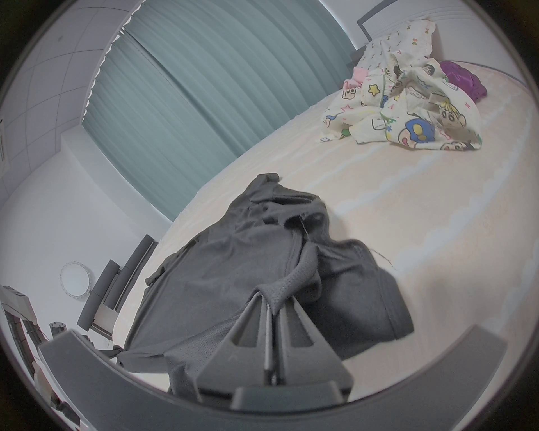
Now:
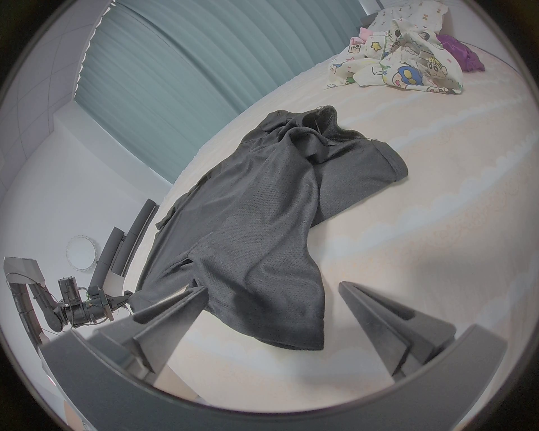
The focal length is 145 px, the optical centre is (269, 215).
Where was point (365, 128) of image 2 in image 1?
[368, 227]
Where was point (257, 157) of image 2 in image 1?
[239, 242]
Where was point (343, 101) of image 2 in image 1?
[339, 169]
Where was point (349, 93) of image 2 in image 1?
[345, 154]
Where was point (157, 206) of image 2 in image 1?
[154, 243]
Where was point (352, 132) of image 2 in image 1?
[352, 241]
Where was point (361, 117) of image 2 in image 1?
[361, 202]
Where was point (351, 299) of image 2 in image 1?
out of view
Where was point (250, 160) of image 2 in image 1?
[233, 244]
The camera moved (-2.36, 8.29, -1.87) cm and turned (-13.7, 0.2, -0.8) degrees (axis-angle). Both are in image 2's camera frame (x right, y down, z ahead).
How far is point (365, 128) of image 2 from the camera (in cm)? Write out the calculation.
Match in image 1: (368, 227)
Lens distortion: too large to triangulate
Estimated depth ~ 13.5 cm
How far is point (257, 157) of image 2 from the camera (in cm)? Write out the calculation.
Match in image 1: (239, 242)
Lens distortion: small
Corrected for the turn = (239, 242) rotated by (13.7, -0.2, 0.8) degrees = (239, 207)
Shift in y = 207 - 157 = 50 px
Pixels from centre = 207 - 215 = -8 px
Depth = (focal length * move down - pixels from centre * move ahead) / shift = (145 * 8.29 - (-8) * (-1.87)) / 50 = (1202.05 - 14.96) / 50 = 1187.09 / 50 = 23.7 cm
